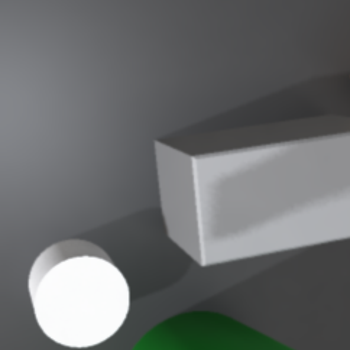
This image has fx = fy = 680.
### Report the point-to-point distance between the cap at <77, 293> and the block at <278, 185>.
approx. 0.074 m

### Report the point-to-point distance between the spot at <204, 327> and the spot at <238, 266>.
approx. 0.036 m

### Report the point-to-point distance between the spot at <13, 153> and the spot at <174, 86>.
approx. 0.061 m

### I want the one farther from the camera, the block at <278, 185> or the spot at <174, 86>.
the spot at <174, 86>

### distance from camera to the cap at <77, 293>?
approx. 0.222 m

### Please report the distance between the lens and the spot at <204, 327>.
approx. 0.235 m

